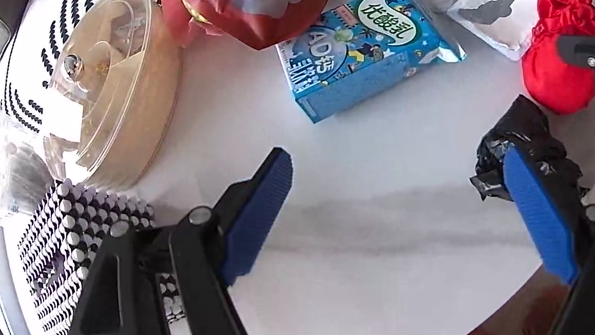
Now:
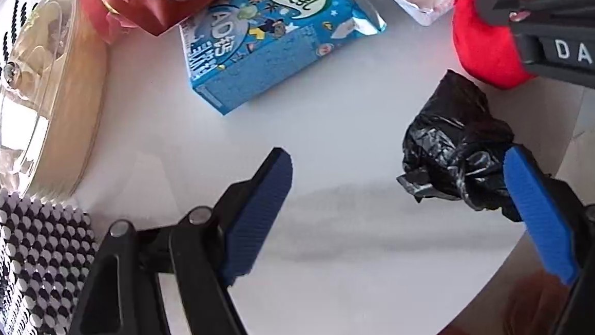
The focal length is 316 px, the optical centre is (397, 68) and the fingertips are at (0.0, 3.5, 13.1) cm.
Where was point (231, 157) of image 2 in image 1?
[318, 162]
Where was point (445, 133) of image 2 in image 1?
[515, 145]
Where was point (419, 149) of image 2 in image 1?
[491, 156]
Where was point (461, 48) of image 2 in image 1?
[537, 80]
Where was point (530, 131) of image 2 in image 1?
[579, 150]
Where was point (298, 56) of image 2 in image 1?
[390, 77]
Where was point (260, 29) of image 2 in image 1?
[359, 51]
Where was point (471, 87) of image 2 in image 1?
[536, 110]
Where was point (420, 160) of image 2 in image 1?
[491, 165]
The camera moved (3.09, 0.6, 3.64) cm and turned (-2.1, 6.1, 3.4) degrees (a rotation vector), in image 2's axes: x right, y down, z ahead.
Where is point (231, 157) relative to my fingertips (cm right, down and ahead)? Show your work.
In image 1: (318, 162)
Lens distortion: too large to triangulate
Estimated depth ≈ 18.2 cm
Right of the camera ≈ -11.0 cm
Down from the camera ≈ 5.9 cm
Offset = (right, down, depth) - fingertips = (-11.0, 5.9, 18.2) - (0.0, 3.5, 13.1) = (-11.0, 2.4, 5.1) cm
Between the fingers? no
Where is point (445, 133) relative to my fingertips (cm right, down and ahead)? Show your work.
In image 1: (515, 145)
Lens distortion: too large to triangulate
Estimated depth ≈ 15.5 cm
Right of the camera = (x - centre x) * depth / focal length = (445 - 397) * 15.5 / 316 = 2.4 cm
Down from the camera = (y - centre y) * depth / focal length = (133 - 68) * 15.5 / 316 = 3.2 cm
Offset = (right, down, depth) - fingertips = (2.4, 3.2, 15.5) - (0.0, 3.5, 13.1) = (2.4, -0.3, 2.4) cm
Between the fingers? no
